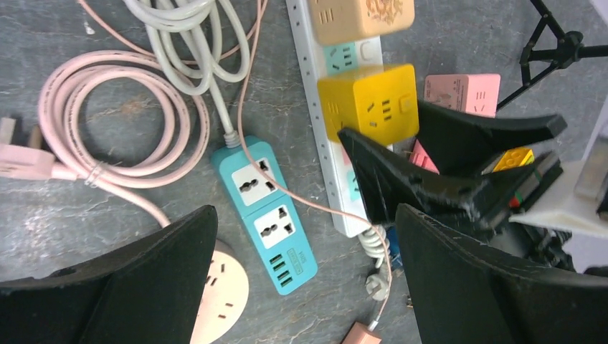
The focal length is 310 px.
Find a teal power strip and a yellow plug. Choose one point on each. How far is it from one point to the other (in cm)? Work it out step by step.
Teal power strip: at (264, 207), depth ≈ 27.7 cm
Yellow plug: at (366, 94), depth ≈ 22.9 cm
Gap across the image ≈ 12.0 cm
Depth gap = 27.7 - 22.9 = 4.8 cm
Distance = √(gap across the image² + depth gap²) = √(12.0² + 4.8²) = 12.9 cm
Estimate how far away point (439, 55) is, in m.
0.378
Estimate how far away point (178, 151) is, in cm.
24.2
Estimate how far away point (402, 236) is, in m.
0.138
